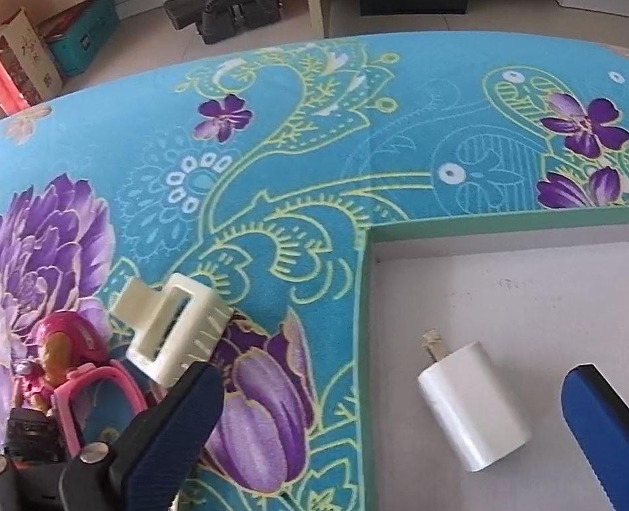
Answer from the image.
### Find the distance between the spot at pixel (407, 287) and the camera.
196 millimeters

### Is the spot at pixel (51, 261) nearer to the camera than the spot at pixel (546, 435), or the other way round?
the spot at pixel (546, 435)

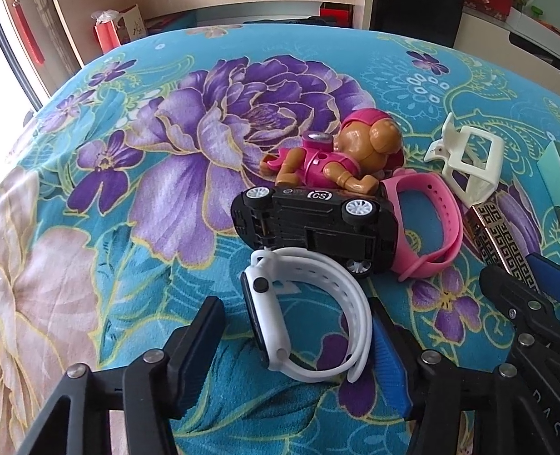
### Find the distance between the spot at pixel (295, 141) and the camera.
176 millimeters

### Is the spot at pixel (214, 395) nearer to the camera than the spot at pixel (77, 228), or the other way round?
the spot at pixel (214, 395)

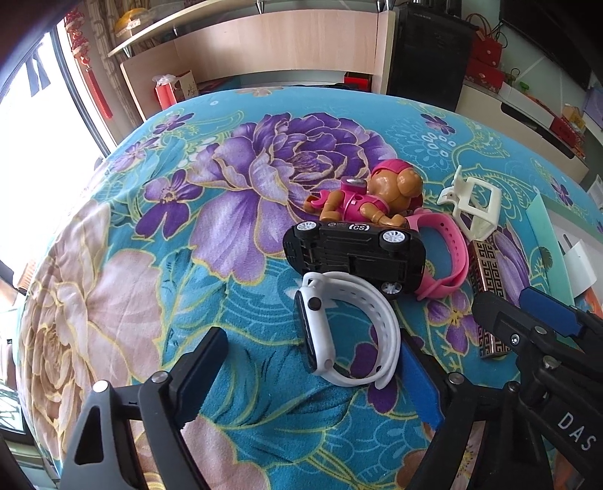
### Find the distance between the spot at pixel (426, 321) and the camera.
118 millimeters

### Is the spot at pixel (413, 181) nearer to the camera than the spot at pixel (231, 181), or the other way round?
the spot at pixel (413, 181)

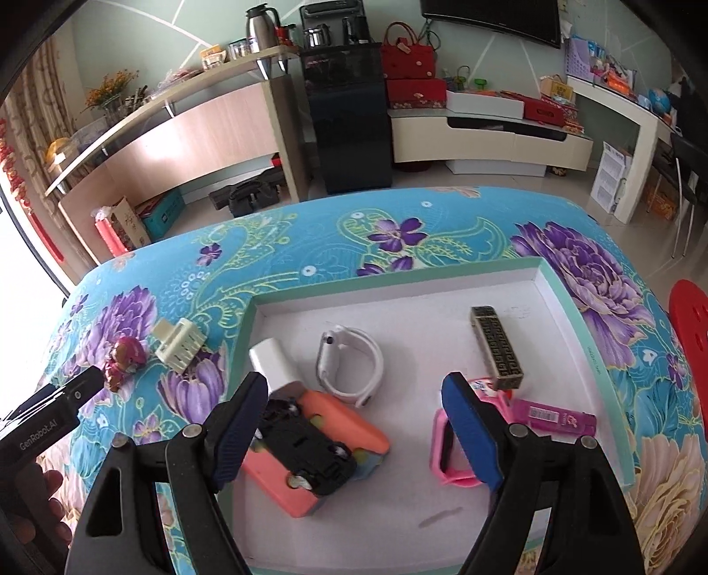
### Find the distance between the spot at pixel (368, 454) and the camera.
150 millimeters

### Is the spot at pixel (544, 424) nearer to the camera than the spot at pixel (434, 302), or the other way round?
the spot at pixel (544, 424)

